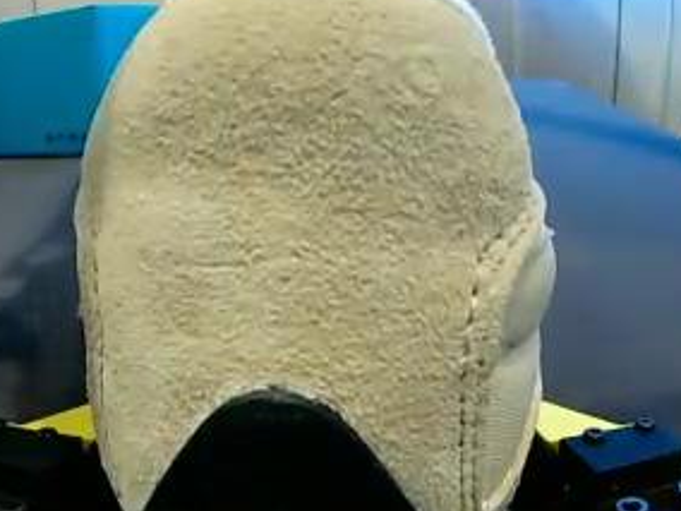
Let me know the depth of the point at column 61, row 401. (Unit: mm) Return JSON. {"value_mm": 150}
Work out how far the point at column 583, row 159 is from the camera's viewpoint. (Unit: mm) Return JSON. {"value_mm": 423}
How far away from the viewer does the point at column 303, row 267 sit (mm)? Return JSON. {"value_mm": 60}
